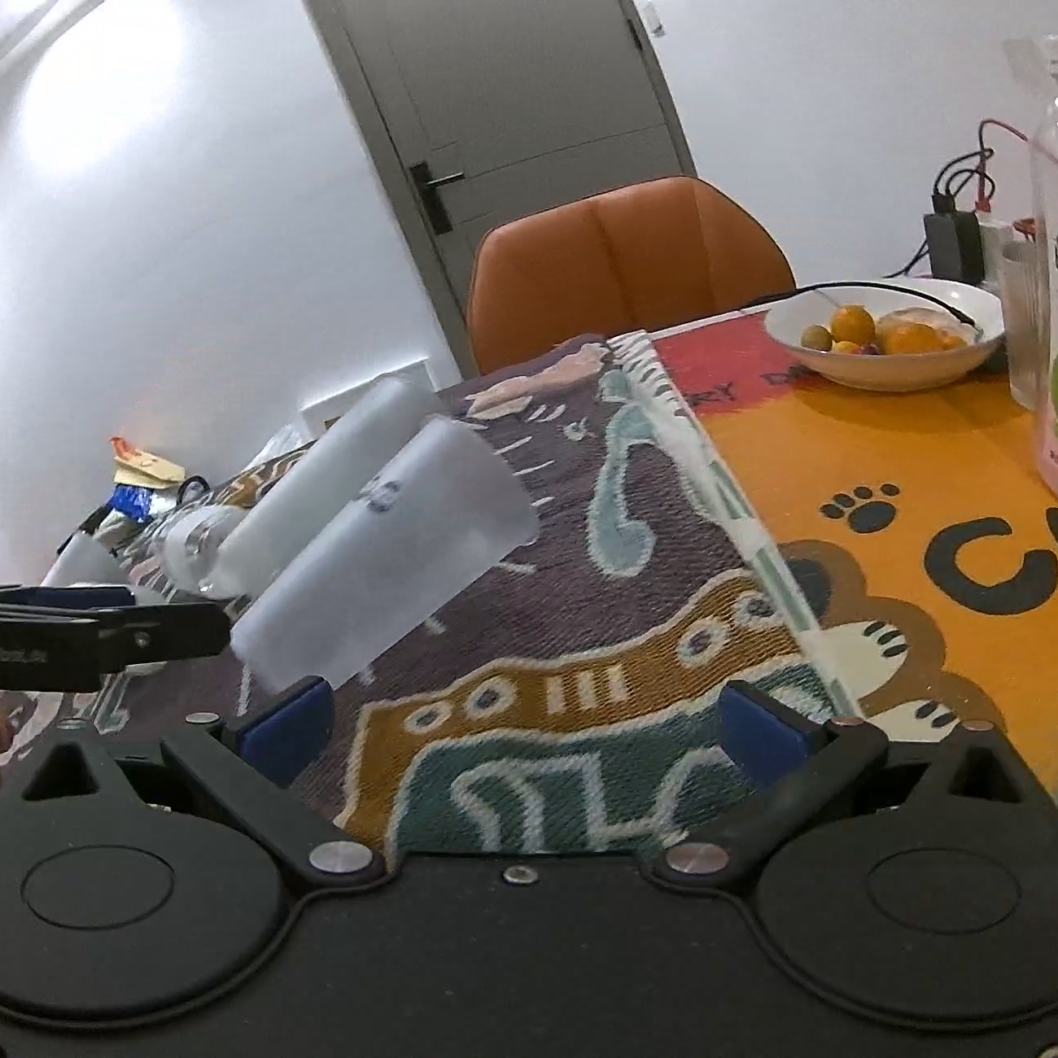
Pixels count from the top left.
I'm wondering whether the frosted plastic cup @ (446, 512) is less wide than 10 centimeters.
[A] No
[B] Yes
B
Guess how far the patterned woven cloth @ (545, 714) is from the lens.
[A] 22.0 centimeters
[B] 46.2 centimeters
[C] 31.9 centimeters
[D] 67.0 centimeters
A
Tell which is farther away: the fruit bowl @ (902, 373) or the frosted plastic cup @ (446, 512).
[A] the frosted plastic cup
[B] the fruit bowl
B
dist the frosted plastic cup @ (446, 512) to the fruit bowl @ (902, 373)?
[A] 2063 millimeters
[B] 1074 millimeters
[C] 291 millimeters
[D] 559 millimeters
C
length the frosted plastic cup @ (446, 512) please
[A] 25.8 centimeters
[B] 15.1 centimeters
B
